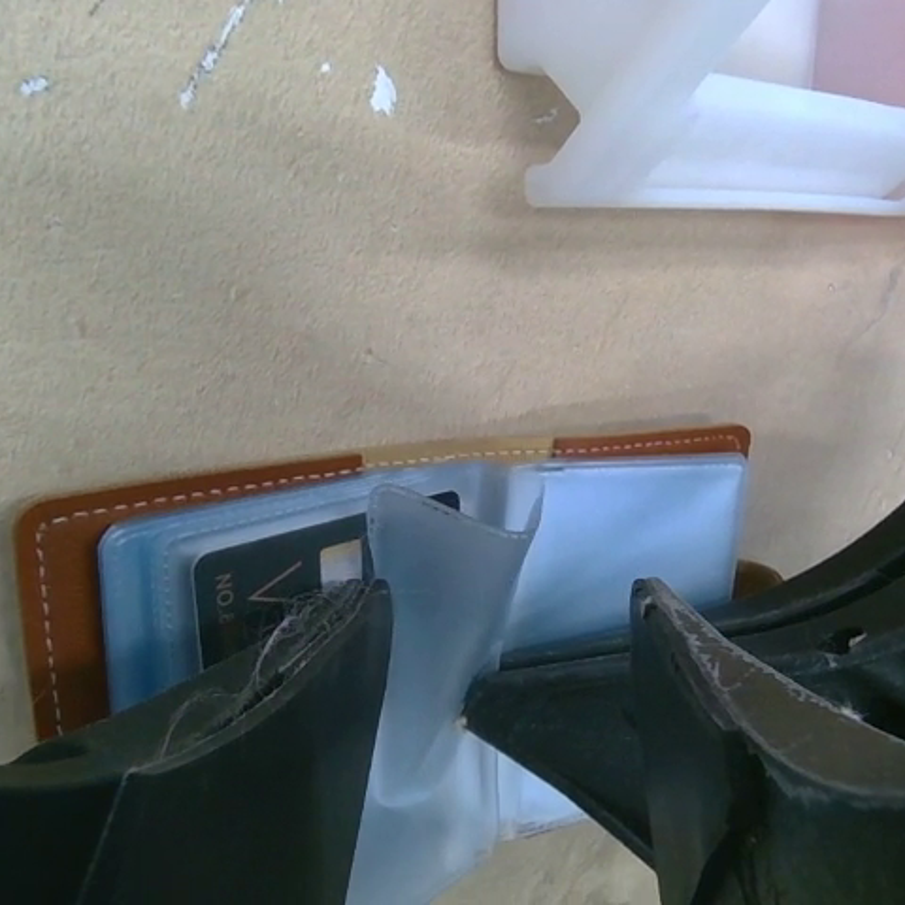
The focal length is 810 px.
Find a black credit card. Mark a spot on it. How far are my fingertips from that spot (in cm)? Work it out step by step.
Where the fingertips would meet: pixel (505, 597), depth ≈ 14.8 cm
Black credit card: pixel (255, 575), depth ≈ 13.8 cm
Ahead = object depth - fingertip depth = 13.8 - 14.8 = -1.0 cm
Right of the fingertips ≈ -4.2 cm
Down from the fingertips ≈ -0.5 cm
Straight-line distance = sqrt(ahead^2 + right^2 + down^2) = sqrt((-1.0)^2 + (-4.2)^2 + (-0.5)^2) = 4.3 cm
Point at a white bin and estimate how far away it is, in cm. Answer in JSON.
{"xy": [783, 104], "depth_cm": 14.0}
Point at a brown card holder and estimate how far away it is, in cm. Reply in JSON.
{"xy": [61, 526], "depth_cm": 12.2}
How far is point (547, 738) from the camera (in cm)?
17.2
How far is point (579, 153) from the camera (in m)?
0.12
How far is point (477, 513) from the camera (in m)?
0.17
